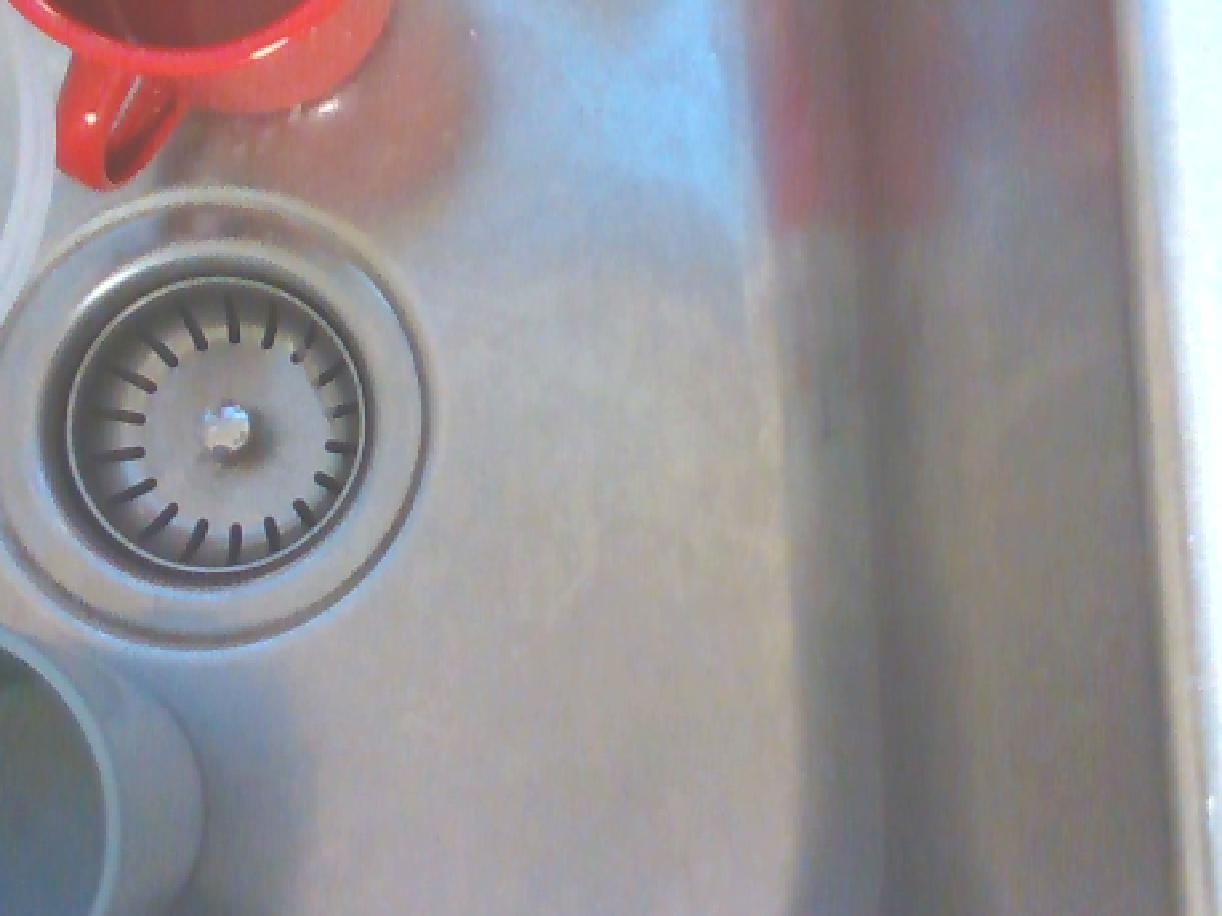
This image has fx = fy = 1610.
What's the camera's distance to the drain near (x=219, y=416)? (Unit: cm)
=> 42
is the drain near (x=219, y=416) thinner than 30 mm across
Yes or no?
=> no
